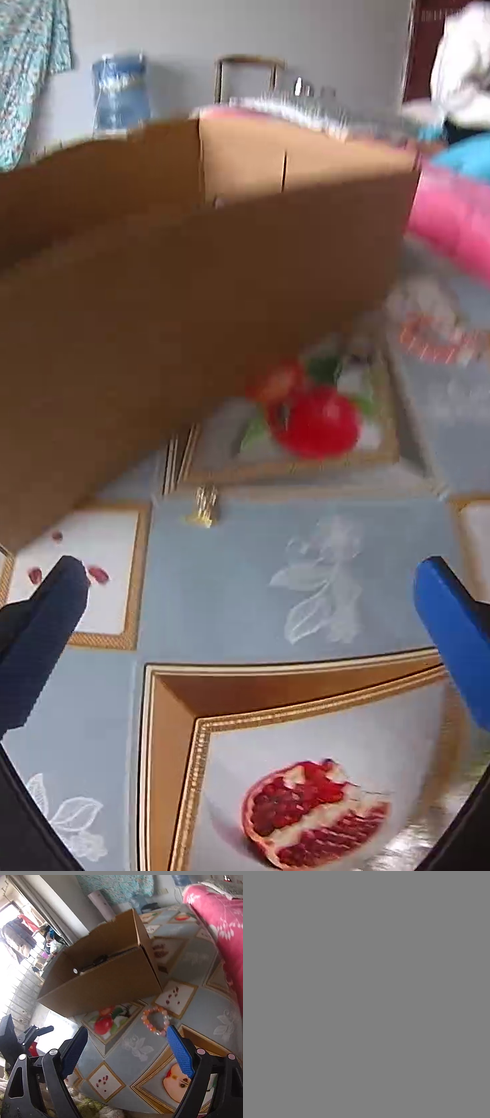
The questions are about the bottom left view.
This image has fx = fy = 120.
- Which one is less deep in the scene, the spot at pixel 133,943 or the slippery tablecloth located at 140,1050?
- the slippery tablecloth located at 140,1050
- How much more distant from the viewpoint is the spot at pixel 129,913 than the cardboard box located at 103,979?
- 8.6 cm
- Give the depth of the spot at pixel 113,1023 relative to the camera.
- 24.1 cm
